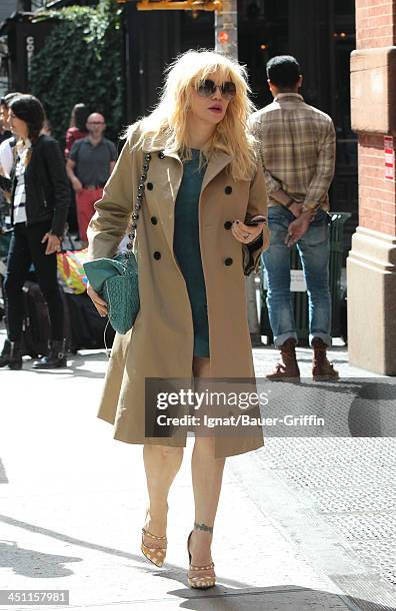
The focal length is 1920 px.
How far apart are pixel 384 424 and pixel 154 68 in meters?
16.0

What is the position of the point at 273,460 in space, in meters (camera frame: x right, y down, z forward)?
(0.38, 0.78, 9.59)

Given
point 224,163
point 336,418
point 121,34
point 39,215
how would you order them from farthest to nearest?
point 121,34, point 39,215, point 336,418, point 224,163

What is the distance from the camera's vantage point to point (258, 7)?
2543 centimetres

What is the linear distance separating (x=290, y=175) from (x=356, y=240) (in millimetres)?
1348

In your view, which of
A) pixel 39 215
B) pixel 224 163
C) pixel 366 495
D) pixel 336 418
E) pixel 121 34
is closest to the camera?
pixel 224 163

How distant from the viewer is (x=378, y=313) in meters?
12.5

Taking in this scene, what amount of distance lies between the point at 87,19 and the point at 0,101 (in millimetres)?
11070

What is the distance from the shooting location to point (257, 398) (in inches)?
279

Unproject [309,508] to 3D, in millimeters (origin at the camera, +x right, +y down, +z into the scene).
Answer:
(482, 879, 8300)

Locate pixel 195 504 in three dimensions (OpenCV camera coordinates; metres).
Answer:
(-0.01, 0.72, 6.98)

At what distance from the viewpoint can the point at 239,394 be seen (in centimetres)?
698

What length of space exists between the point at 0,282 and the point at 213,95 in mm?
9880

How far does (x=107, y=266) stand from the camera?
22.6ft

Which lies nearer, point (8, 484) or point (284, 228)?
point (8, 484)

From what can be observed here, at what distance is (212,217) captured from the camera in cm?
683

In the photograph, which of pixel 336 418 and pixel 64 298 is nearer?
pixel 336 418

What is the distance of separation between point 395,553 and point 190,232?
5.05 ft

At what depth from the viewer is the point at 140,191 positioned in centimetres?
698

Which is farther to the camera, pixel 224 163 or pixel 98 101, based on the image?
pixel 98 101

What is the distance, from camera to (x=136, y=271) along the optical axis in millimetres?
6930

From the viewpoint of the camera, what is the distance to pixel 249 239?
6.90 metres

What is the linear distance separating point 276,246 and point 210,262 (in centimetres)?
546
